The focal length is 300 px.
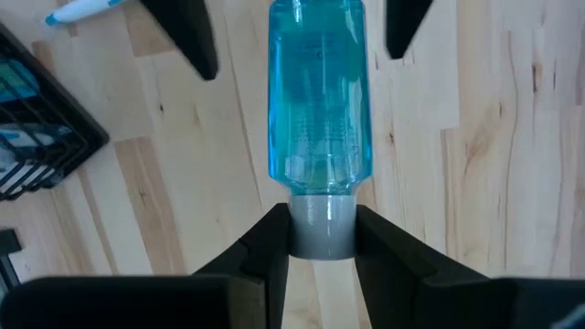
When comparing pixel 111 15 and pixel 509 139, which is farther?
pixel 509 139

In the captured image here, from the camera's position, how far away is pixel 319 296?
1.144 ft

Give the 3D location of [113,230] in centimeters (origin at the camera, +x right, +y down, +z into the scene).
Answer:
(-19.2, 7.0, 31.6)

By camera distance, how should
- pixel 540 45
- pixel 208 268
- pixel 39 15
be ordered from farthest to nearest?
pixel 540 45 > pixel 39 15 > pixel 208 268

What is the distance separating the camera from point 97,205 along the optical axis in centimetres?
30.8

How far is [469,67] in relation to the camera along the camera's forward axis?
0.971 feet

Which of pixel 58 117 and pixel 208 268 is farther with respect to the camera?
pixel 58 117

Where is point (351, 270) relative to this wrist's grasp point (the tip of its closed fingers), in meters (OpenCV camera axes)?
(0.057, 0.102, 0.234)

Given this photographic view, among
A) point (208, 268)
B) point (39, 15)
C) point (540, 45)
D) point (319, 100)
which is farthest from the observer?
point (540, 45)

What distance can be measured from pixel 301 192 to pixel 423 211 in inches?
11.10

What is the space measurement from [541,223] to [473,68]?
0.663 ft

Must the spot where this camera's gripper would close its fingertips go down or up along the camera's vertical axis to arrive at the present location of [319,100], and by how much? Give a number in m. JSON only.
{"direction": "up", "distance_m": 0.039}

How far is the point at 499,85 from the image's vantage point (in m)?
0.302

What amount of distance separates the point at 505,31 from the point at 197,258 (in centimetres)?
39.5

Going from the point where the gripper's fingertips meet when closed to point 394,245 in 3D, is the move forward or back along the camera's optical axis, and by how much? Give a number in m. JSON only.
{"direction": "back", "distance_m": 0.037}

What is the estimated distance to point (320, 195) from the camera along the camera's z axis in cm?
9.1

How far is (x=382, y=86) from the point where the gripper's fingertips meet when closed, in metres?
0.225

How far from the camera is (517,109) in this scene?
0.309 meters

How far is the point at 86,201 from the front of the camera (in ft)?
1.005

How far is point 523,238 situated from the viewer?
346 millimetres

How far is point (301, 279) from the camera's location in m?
0.342

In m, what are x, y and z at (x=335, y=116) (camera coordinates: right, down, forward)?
(0.014, -0.016, 0.094)

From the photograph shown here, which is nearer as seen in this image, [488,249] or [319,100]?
[319,100]

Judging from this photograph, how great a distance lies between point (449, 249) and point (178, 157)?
320 millimetres

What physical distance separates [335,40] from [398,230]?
0.063 metres

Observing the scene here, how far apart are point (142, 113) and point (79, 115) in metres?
0.052

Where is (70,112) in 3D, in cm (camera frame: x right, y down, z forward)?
(-20.3, -4.8, 26.9)
